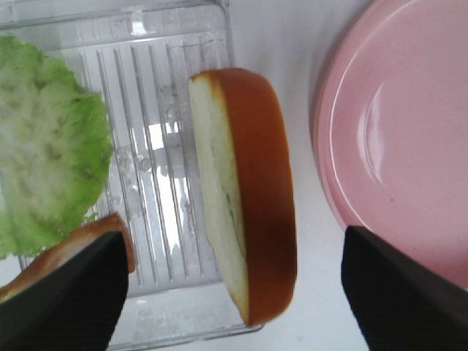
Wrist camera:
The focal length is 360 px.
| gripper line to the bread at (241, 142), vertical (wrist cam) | up 4 centimeters |
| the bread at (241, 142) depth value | 11 centimeters |
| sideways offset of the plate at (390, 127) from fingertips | right 11 centimeters |
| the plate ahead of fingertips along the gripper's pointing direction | 14 centimeters |
